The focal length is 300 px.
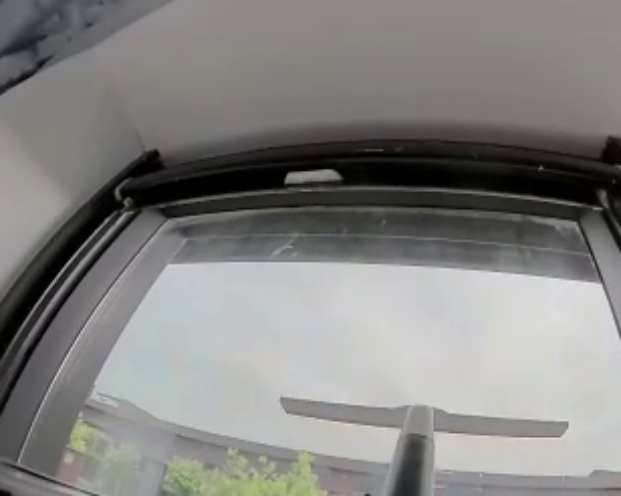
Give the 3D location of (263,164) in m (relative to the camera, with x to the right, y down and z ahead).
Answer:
(-0.069, -0.121, 0.472)

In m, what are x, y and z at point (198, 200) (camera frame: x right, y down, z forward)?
(-0.180, -0.080, 0.526)

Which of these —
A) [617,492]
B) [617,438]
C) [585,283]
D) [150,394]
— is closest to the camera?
[617,492]

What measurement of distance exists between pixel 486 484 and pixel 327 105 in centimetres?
56.5

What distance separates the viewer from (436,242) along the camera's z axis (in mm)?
408

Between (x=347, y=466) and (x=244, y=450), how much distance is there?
0.12m

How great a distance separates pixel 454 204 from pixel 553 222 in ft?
0.51

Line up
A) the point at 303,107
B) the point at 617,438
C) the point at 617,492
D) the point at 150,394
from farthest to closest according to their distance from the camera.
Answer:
1. the point at 303,107
2. the point at 150,394
3. the point at 617,438
4. the point at 617,492

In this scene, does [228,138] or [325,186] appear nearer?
[325,186]

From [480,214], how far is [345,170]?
0.690 feet

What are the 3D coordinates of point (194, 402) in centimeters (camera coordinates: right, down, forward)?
(-15.2, 17.7, 35.1)

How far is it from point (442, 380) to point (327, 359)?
132 millimetres

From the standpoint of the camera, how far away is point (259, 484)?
9.66 inches

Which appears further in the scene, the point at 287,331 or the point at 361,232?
the point at 361,232

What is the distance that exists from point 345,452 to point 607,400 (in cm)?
26.7

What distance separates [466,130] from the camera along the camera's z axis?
0.46 m

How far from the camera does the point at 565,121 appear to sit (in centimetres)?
37.5

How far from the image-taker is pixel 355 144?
1.409ft

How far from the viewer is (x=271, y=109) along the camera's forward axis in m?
0.56

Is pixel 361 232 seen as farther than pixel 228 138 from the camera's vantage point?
No

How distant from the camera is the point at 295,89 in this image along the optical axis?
52.4 cm

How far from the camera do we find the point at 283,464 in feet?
0.82

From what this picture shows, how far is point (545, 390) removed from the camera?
211 millimetres
